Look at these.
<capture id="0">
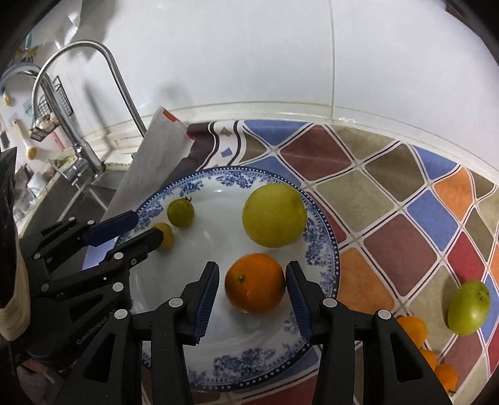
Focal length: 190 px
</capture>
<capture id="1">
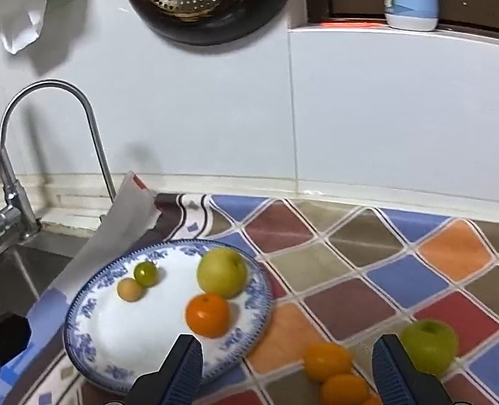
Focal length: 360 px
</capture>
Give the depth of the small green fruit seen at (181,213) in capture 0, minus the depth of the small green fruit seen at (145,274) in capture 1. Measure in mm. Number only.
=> -201
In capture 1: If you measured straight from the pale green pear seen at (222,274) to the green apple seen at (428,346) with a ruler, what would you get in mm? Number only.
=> 196
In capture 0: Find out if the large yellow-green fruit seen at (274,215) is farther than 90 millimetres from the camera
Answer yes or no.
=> yes
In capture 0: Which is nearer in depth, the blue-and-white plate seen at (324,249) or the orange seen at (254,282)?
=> orange
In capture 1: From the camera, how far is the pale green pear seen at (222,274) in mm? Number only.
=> 336
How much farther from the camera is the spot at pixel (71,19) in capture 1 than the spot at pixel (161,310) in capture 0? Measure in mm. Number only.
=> 384
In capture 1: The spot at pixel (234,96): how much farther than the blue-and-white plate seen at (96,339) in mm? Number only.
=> 111
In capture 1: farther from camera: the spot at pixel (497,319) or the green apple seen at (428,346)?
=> spot at pixel (497,319)
